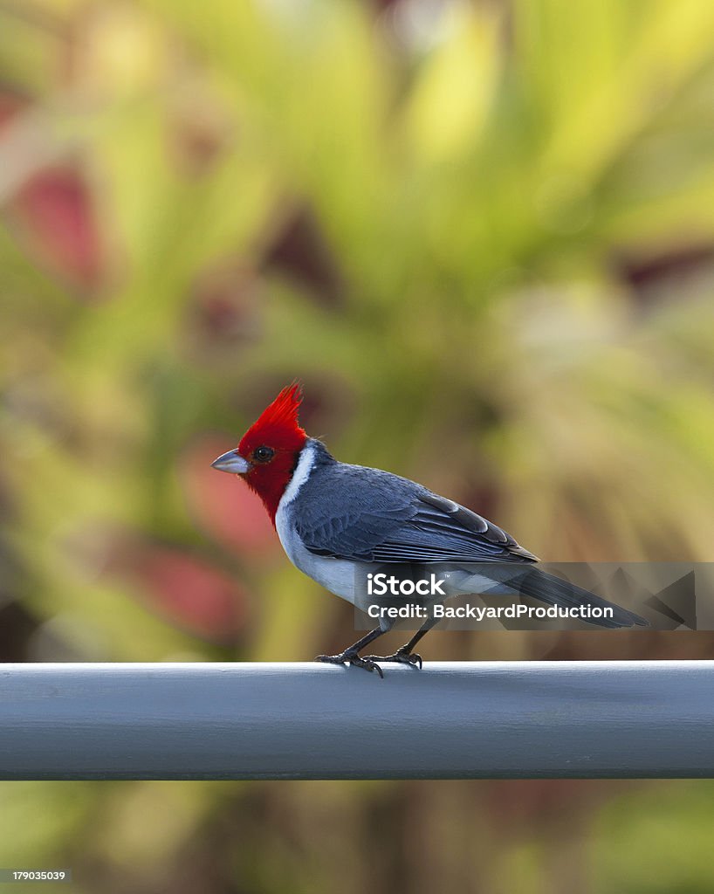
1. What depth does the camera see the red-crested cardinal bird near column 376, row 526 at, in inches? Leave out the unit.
26.6
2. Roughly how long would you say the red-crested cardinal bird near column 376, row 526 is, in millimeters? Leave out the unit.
175
